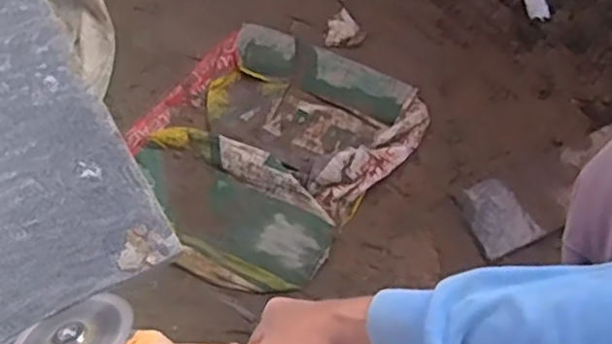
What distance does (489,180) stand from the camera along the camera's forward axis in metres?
0.917

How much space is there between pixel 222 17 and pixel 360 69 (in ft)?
0.813

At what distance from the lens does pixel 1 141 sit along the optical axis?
2.217 feet

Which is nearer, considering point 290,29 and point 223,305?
point 223,305

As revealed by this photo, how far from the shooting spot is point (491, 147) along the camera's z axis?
37.20 inches

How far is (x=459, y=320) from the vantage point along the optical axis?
409mm

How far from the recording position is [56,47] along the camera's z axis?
0.746 m

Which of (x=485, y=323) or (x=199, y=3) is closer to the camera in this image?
(x=485, y=323)

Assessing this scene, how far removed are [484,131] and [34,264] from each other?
0.628 m

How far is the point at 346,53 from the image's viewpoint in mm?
1039

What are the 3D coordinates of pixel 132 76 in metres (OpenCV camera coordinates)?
(-0.264, -0.146, 1.016)

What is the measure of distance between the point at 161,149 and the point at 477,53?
0.502 metres

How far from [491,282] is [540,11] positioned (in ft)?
2.674

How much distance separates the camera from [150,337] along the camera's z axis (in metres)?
0.554

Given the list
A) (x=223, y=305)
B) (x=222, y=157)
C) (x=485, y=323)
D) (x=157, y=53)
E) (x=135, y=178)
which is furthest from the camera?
(x=157, y=53)

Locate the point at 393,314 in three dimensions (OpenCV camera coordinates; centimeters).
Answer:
(5.7, 9.2, 43.8)

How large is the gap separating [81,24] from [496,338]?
0.869 m

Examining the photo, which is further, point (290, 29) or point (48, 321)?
point (290, 29)

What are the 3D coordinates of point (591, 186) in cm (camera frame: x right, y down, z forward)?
(17.6, 0.9, 42.2)

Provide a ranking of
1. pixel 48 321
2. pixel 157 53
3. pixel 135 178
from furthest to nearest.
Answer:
1. pixel 157 53
2. pixel 135 178
3. pixel 48 321

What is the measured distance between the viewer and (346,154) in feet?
3.046

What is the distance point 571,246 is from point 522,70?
2.175 feet

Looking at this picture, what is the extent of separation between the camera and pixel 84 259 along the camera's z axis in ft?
1.994
